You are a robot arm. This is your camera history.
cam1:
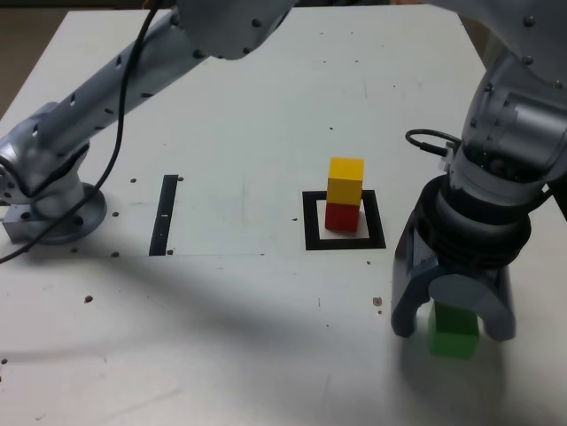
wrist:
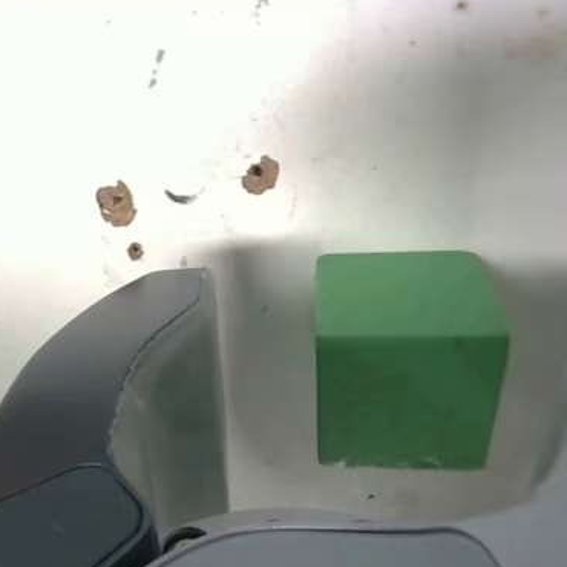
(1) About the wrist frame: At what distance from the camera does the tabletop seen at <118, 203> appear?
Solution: 0.162 m.
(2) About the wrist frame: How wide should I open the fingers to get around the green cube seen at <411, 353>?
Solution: 0.039 m.
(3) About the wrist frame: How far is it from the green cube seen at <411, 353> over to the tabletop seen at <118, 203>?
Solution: 0.086 m.
